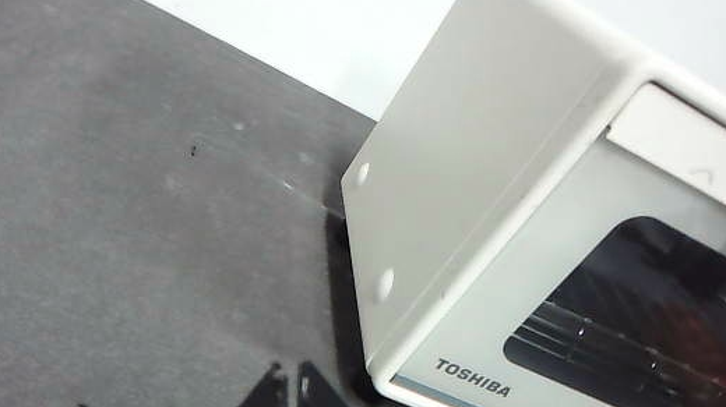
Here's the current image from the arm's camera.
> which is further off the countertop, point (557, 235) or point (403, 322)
Point (557, 235).
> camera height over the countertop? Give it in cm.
~20.5 centimeters.
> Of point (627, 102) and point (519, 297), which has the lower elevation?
Point (519, 297).
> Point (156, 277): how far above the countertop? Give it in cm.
~0.0 centimeters.
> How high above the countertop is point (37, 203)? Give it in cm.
~0.0 centimeters.
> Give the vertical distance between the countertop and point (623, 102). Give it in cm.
~18.6 centimeters.
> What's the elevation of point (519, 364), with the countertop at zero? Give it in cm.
~6.8 centimeters.
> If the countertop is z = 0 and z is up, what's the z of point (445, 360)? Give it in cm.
~5.5 centimeters.
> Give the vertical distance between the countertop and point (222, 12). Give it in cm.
~2.9 centimeters.
